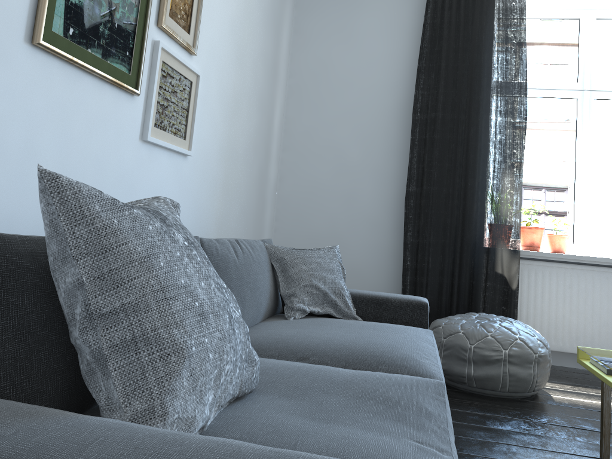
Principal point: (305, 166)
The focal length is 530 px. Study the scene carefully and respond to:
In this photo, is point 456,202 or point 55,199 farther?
point 456,202

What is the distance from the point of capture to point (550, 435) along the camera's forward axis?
2243 mm

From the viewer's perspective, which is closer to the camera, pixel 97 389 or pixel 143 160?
pixel 97 389

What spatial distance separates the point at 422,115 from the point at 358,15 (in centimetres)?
99

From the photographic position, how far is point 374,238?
3.89m

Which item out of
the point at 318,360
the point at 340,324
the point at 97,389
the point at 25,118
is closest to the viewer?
the point at 97,389

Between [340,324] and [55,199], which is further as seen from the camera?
[340,324]

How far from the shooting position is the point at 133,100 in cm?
198

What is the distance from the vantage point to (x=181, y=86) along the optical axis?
7.75ft

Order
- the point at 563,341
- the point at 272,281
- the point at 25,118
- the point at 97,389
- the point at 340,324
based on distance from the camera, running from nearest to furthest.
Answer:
the point at 97,389, the point at 25,118, the point at 340,324, the point at 272,281, the point at 563,341

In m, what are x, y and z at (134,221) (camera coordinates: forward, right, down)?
(0.95, -0.31, 0.10)

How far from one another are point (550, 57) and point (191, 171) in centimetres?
322

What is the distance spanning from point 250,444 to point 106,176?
133cm

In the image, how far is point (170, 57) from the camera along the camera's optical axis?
7.28 ft

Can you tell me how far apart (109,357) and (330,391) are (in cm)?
66

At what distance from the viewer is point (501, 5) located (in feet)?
12.5

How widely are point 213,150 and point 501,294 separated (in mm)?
2181

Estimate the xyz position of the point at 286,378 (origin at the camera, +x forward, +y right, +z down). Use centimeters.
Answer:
(137, -5, 55)

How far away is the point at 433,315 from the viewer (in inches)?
142

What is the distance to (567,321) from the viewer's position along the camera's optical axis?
358cm

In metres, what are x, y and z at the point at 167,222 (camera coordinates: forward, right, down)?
(1.08, -0.28, 0.11)

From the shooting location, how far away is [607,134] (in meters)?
4.13

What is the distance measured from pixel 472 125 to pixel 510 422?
78.8 inches
